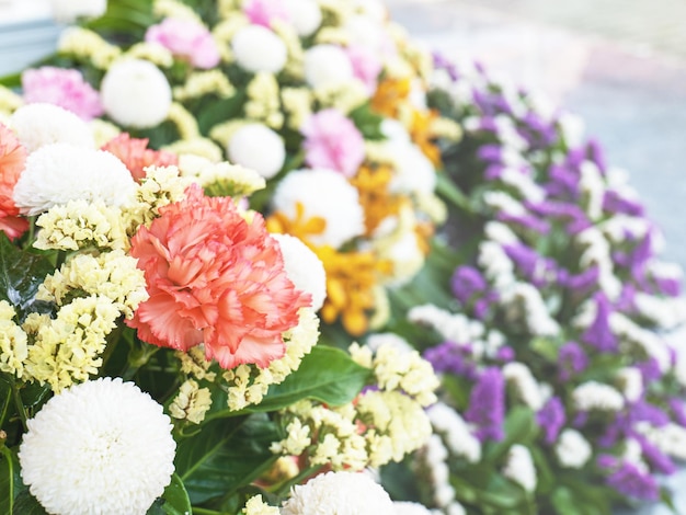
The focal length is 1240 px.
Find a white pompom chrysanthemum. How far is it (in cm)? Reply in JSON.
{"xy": [71, 179], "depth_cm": 47.8}
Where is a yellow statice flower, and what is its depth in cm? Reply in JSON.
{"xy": [98, 281], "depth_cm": 44.7}
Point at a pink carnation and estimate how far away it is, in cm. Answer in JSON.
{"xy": [214, 282], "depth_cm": 45.4}
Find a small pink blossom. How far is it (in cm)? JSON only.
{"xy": [61, 90], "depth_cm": 78.9}
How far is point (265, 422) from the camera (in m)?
0.571
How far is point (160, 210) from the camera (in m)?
0.471
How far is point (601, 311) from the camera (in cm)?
108.6
